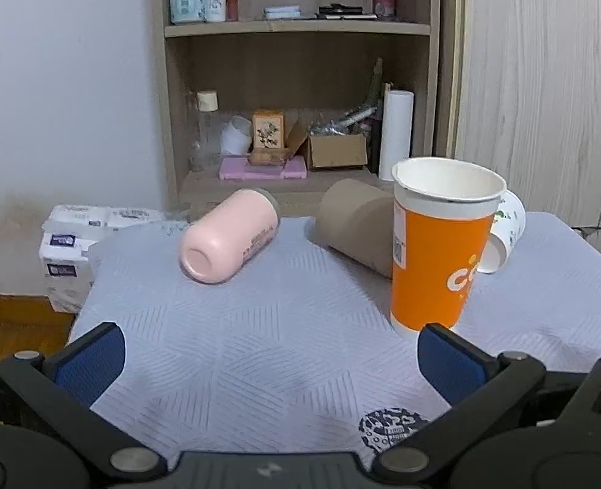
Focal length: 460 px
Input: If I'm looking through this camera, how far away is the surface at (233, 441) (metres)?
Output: Its depth is about 0.275 metres.
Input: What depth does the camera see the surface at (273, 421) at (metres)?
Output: I'd say 0.292 metres.
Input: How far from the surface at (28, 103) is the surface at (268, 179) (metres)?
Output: I'd say 0.748 metres.
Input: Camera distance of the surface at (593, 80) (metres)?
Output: Somewhere near 0.700 metres.
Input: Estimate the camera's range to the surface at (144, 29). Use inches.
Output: That's 39.6 inches.
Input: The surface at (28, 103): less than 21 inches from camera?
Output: No
